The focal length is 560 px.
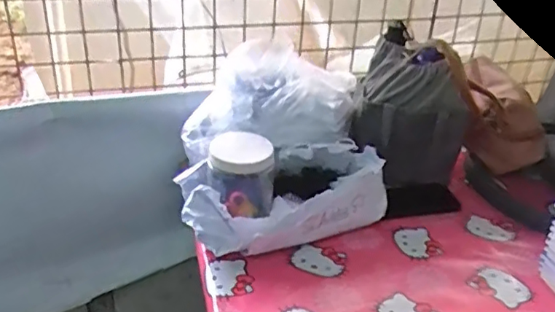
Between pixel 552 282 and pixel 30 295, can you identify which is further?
pixel 30 295

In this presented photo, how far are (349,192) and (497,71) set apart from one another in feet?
1.544

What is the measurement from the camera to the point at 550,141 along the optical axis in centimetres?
107.9

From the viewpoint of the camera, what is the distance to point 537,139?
1066 millimetres

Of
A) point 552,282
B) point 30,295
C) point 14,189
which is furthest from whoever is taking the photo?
point 30,295

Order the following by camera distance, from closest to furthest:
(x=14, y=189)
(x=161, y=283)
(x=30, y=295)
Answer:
(x=14, y=189), (x=30, y=295), (x=161, y=283)

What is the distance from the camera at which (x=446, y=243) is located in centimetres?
93.5

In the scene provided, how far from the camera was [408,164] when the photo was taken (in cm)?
101.2

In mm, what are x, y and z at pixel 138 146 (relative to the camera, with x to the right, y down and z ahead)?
(-257, -17, 1040)

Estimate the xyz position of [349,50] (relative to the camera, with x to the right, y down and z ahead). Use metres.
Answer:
(0.143, -0.208, 1.115)

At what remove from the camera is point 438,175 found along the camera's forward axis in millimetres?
1051

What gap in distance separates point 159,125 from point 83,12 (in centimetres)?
24.7

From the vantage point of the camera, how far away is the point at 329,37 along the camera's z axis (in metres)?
1.100

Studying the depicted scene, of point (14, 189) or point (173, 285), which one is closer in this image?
point (14, 189)

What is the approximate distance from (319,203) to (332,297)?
0.143 m

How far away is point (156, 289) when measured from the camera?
1209 mm

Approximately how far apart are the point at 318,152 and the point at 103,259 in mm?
489

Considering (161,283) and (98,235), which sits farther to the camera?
(161,283)

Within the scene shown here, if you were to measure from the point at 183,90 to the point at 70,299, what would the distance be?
18.06 inches

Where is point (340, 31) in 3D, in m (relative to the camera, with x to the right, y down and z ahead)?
(0.122, -0.240, 1.092)

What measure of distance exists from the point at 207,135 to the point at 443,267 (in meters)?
0.438

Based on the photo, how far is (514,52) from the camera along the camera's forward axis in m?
1.248

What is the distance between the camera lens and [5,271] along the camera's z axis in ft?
3.349
